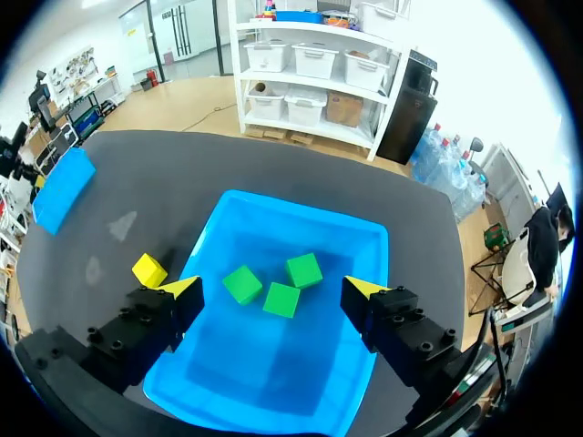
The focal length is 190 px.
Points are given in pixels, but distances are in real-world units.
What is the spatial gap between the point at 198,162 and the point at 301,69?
3.682 feet

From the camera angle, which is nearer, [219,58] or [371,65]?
[371,65]

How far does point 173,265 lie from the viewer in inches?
8.52

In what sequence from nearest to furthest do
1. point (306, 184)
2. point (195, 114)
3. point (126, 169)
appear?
point (306, 184) < point (126, 169) < point (195, 114)

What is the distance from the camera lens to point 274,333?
0.174m

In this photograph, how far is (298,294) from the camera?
168mm

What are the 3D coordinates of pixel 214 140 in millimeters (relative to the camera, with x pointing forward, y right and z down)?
(353, -132, -145)

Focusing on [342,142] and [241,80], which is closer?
[241,80]

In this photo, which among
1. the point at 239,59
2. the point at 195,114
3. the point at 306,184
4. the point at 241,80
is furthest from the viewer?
the point at 195,114

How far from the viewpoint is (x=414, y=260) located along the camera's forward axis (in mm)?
220

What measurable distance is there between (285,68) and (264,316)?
4.898 ft

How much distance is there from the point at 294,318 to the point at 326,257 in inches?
3.14

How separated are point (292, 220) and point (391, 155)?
60.97 inches

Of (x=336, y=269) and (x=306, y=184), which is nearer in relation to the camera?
(x=336, y=269)

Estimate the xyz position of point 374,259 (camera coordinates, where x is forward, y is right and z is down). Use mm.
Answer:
(162, 89, 43)

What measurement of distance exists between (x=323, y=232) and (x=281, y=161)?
0.558ft

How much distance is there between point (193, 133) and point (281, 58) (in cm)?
108.7

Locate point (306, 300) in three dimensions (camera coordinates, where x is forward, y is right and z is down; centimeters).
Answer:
(19.4, 2.9, 9.6)

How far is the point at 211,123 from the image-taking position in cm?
165.7

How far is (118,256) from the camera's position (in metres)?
0.216

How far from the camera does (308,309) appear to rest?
0.189m

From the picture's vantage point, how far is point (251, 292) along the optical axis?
17.3 centimetres

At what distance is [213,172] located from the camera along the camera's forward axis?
0.305 metres
